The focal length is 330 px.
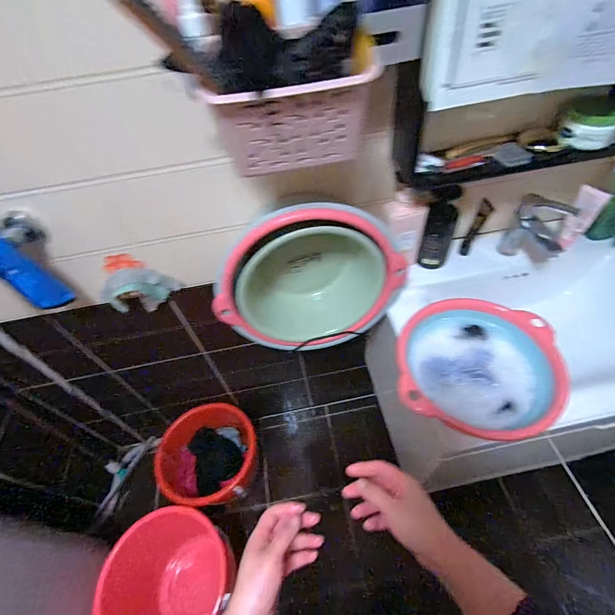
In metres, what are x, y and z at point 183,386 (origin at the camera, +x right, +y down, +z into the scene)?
(-0.504, 0.323, 1.366)

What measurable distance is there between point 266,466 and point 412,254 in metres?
1.10

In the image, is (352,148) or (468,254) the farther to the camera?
(468,254)

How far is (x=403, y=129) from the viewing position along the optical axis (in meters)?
0.63

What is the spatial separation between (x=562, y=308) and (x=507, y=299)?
0.506 ft

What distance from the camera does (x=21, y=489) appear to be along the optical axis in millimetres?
1145

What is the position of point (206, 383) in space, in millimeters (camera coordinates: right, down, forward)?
(-425, 321, 1417)

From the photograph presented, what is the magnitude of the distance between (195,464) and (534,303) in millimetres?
1354

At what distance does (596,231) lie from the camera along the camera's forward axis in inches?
33.35

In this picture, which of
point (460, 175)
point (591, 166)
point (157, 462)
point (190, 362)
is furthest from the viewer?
point (190, 362)

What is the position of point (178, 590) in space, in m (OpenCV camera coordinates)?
(-0.468, 1.031, 1.213)

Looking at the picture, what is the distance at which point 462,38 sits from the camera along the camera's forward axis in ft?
1.40

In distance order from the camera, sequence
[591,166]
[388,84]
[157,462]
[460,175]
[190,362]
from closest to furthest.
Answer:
[388,84] → [460,175] → [591,166] → [157,462] → [190,362]

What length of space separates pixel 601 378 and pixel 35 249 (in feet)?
4.98

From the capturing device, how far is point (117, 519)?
1.42 meters

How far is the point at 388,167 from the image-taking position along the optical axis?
2.218 feet

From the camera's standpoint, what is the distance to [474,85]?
1.522ft

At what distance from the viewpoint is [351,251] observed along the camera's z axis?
0.78m

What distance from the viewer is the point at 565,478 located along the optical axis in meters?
1.21

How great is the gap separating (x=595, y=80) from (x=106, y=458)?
1.81 meters

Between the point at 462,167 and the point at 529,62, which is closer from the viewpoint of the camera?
the point at 529,62

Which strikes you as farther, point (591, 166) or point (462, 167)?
point (591, 166)

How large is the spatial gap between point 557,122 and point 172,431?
1.45 meters
